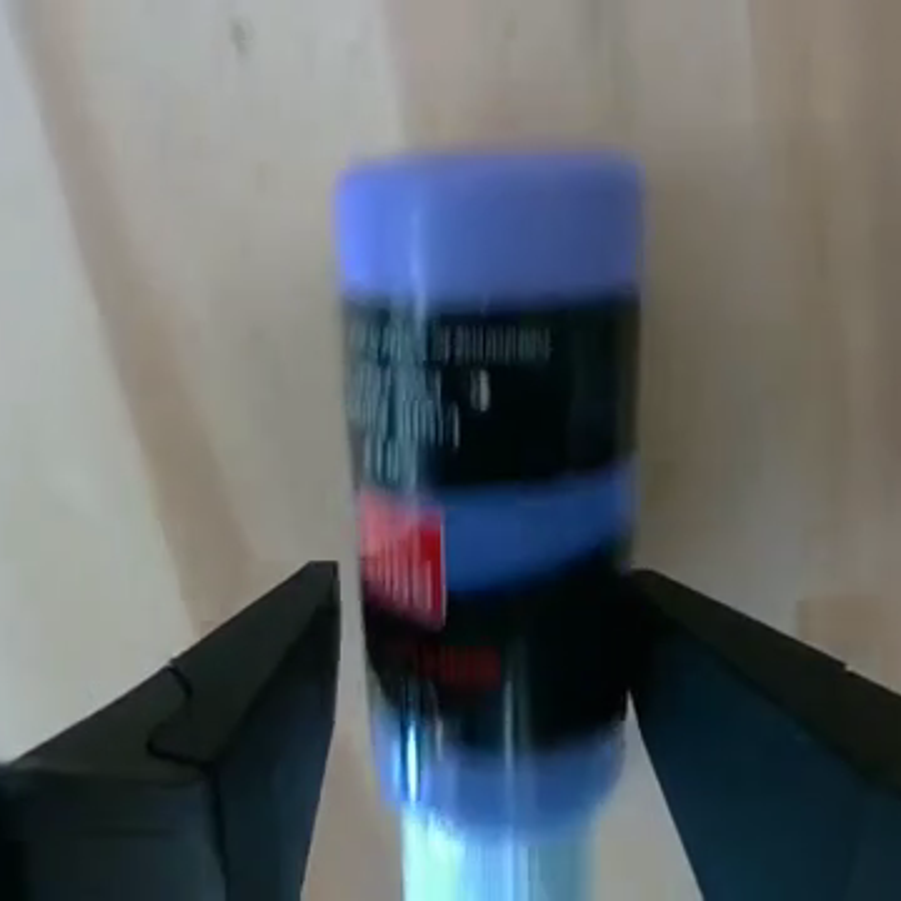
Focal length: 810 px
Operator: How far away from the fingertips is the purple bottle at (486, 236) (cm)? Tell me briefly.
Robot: Measured from the fingertips, the purple bottle at (486, 236) is 5.1 cm away.
